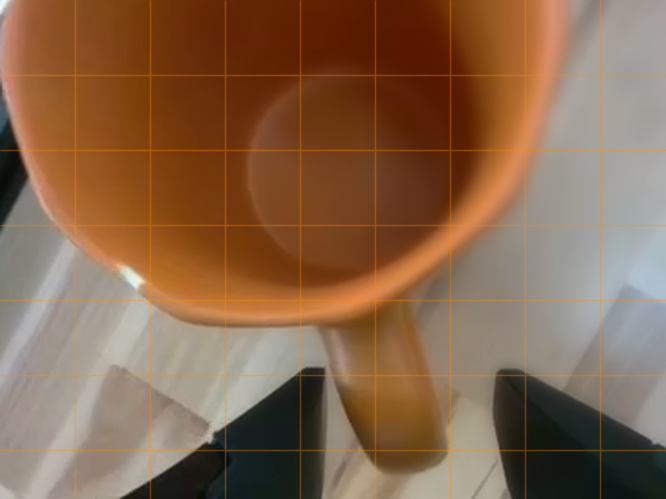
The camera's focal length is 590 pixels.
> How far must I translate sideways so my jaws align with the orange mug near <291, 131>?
2.9 cm to the left
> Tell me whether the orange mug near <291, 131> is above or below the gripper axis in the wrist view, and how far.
4.1 cm up
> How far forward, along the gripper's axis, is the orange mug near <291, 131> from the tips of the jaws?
About 6.7 cm
